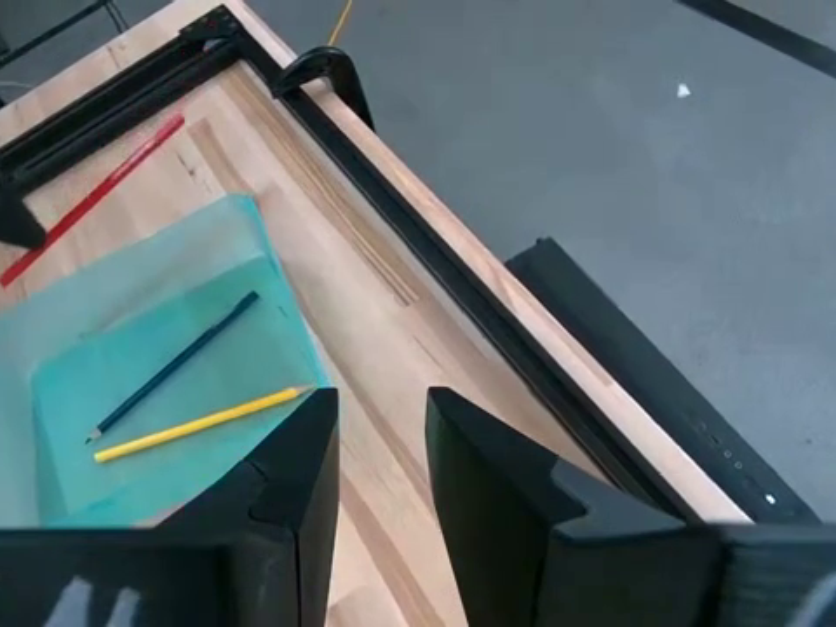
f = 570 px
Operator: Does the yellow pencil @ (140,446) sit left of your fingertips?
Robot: Yep
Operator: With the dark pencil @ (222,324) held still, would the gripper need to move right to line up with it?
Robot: Nope
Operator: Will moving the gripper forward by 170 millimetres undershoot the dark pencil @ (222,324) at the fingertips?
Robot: Yep
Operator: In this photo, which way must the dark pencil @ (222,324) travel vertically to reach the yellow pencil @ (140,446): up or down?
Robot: Down
